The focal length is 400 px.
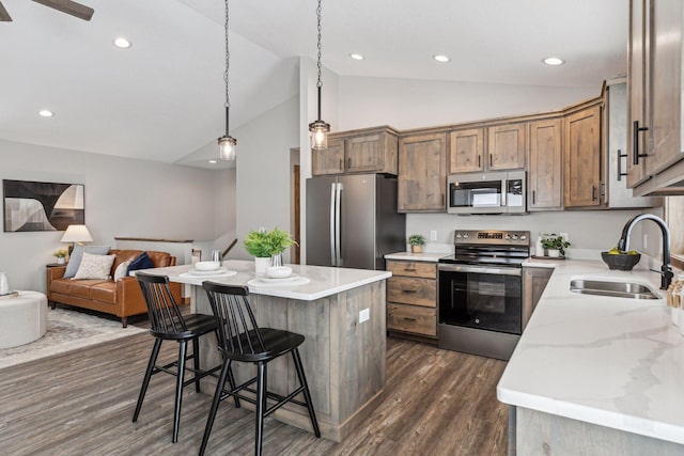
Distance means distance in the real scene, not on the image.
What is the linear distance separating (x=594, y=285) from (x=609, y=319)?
134cm

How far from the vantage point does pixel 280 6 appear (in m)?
3.51

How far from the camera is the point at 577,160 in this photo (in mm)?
3406

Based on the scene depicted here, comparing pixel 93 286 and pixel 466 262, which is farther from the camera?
pixel 93 286

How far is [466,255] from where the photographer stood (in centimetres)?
418

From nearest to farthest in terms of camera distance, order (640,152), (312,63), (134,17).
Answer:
(640,152) < (134,17) < (312,63)

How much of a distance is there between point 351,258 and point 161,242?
3.22 meters

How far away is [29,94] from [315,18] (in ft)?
11.9

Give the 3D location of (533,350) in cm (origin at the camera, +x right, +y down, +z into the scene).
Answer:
(53, 34, 110)

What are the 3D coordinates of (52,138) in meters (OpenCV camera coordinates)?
(-4.22, -1.31, 5.80)

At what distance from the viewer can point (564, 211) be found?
3871mm

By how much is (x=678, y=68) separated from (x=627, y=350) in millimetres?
727

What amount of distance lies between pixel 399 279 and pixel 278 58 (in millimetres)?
3171

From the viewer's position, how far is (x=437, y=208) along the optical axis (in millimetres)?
4238

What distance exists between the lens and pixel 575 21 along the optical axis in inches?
99.1

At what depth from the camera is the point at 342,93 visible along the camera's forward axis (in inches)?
207

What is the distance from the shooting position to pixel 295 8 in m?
3.46

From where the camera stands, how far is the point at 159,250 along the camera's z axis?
6000 mm

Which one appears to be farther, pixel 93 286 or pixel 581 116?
pixel 93 286

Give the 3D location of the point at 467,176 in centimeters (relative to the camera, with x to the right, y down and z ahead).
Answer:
(128, -52, 404)

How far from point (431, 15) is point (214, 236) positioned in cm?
685

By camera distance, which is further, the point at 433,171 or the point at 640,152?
the point at 433,171

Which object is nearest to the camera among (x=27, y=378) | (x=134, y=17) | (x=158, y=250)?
(x=27, y=378)
